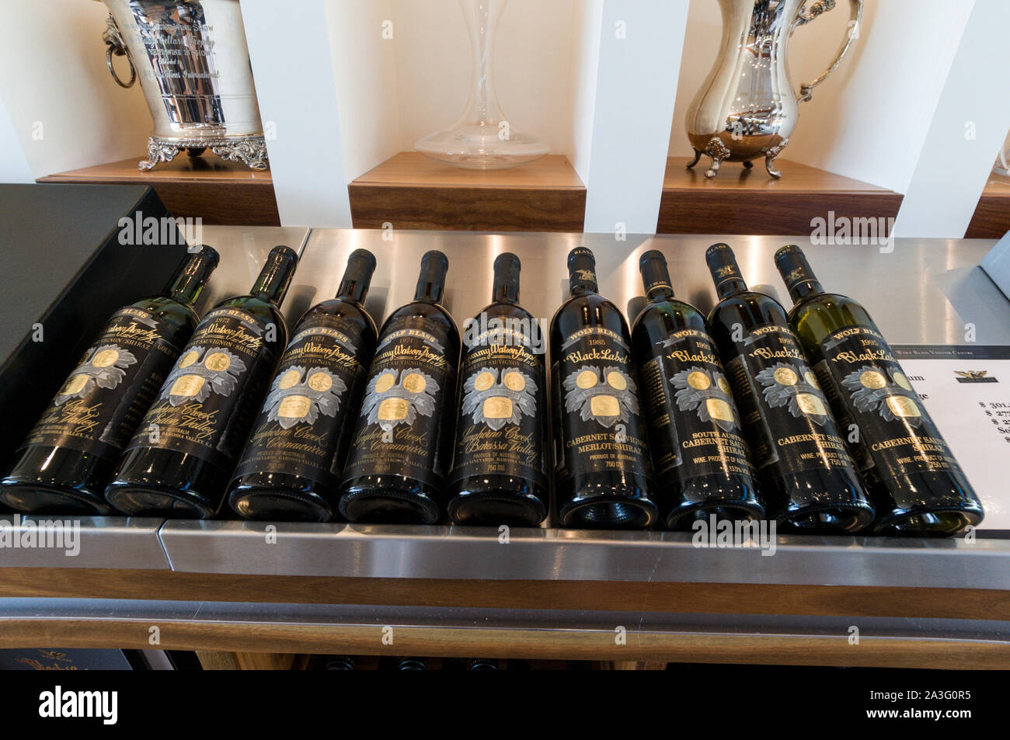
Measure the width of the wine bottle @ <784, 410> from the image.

6.4 cm

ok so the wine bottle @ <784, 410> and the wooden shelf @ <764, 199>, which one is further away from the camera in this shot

the wooden shelf

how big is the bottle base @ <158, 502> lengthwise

8.1 cm

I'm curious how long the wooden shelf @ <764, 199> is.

28.8 cm

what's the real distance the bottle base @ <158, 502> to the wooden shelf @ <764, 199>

69.3 cm

